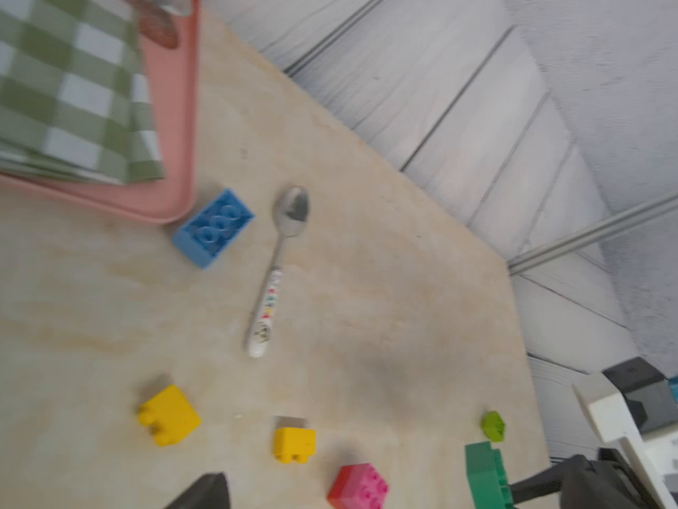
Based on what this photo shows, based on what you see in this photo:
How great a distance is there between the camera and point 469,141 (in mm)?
626

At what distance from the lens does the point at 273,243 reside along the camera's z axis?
0.38 meters

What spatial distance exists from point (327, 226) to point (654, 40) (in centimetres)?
53.8

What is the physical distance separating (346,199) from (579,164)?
0.51 meters

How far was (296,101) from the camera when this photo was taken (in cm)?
50.0

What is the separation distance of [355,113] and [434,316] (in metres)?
0.33

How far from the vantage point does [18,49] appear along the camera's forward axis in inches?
10.58

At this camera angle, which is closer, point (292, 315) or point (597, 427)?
point (597, 427)

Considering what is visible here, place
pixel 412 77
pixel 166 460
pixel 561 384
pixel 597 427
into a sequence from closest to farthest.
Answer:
pixel 597 427, pixel 166 460, pixel 412 77, pixel 561 384

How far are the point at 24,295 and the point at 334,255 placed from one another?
0.893 feet

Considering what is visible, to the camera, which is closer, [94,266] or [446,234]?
[94,266]

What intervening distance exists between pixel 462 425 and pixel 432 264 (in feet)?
0.83

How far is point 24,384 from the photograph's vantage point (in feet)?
0.72

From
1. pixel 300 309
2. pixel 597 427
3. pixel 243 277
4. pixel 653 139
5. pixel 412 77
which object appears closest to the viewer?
pixel 597 427

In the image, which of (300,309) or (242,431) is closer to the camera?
(242,431)

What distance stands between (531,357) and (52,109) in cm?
87.6

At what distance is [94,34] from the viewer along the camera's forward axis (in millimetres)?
307

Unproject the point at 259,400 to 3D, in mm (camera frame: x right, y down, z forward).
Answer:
(-65, 116, 305)

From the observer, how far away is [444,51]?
1.691 ft

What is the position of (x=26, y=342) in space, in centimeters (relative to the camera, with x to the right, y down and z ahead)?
(-17.6, 4.9, 22.8)

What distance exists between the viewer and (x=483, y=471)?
0.20 metres

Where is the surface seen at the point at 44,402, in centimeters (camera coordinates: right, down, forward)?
(-16.5, 8.0, 22.2)

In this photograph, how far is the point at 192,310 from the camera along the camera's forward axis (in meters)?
0.30
